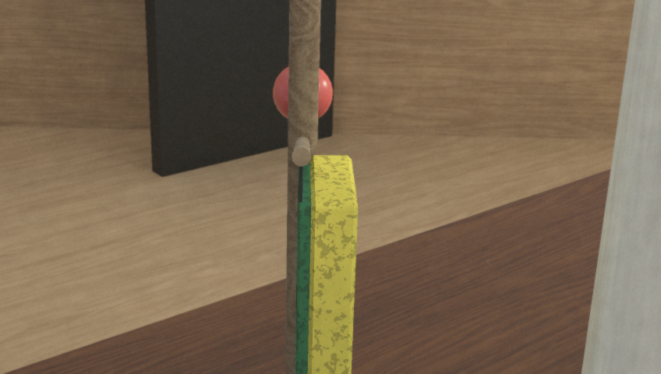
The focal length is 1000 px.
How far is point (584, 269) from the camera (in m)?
1.038
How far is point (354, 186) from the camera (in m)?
0.491
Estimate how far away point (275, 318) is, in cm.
92.6
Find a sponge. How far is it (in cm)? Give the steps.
Pixel: (326, 266)
Edges: (297, 264), (355, 265)
Size in the image = √((355 − 297)² + (265 − 264)²) = 58 px
Actual size ≈ 2.8 cm
Distance = focal length × actual size / size in the image = 1000 × 2.8 / 58 = 48.3 cm
